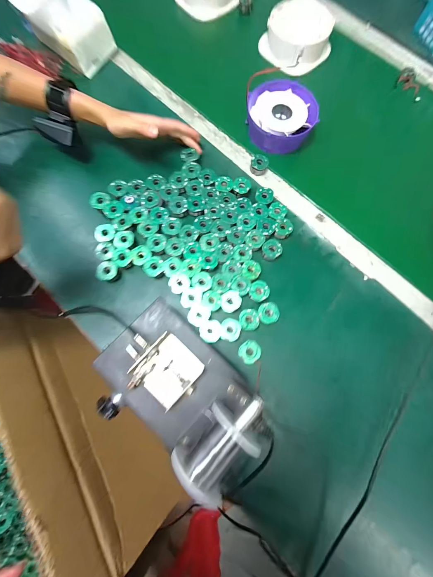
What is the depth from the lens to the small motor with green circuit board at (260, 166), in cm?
45.9
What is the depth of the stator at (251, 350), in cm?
37.6
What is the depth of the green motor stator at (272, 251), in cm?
41.6
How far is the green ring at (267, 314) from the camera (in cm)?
39.0
